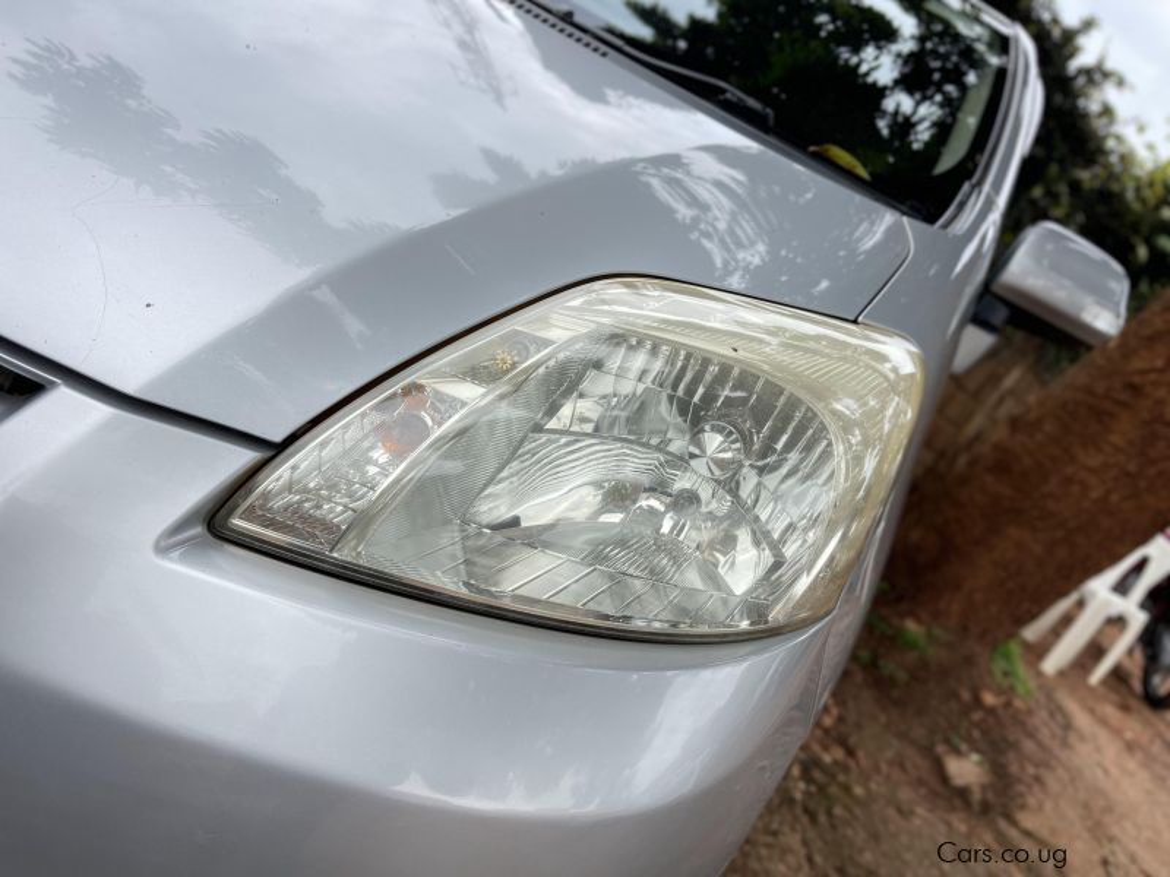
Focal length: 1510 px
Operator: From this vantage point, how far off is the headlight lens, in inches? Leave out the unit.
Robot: 38.7
